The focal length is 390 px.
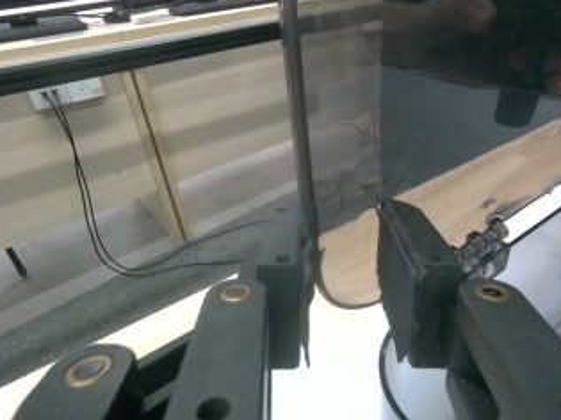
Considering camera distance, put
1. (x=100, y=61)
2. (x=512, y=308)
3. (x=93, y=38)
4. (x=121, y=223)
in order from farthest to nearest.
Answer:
(x=121, y=223) > (x=93, y=38) > (x=100, y=61) > (x=512, y=308)

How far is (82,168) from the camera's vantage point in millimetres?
1146

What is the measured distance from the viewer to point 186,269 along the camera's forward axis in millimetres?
1367

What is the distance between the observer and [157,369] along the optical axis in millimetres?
67

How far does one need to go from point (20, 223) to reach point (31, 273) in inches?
16.28

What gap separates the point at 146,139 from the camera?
1.23 meters

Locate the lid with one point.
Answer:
[462, 129]

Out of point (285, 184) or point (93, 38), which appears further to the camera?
point (285, 184)

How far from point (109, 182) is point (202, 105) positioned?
0.38 meters

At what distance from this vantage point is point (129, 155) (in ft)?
4.00

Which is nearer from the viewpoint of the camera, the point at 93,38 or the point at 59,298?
the point at 93,38

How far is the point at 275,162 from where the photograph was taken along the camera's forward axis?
1957 millimetres

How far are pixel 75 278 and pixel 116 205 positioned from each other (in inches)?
13.99

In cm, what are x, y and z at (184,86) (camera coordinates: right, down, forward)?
(-30.0, -39.0, 123.6)

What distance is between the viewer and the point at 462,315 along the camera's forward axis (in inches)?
2.62

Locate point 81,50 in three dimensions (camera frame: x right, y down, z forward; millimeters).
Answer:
(-390, -313, 780)

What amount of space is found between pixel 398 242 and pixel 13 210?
1266mm

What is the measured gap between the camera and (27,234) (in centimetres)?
114.9
